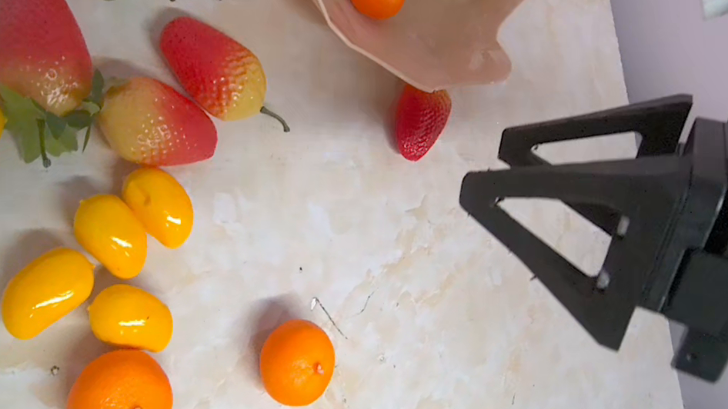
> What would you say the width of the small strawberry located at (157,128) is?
0.036 m
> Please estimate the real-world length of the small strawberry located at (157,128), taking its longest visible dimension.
0.057 m
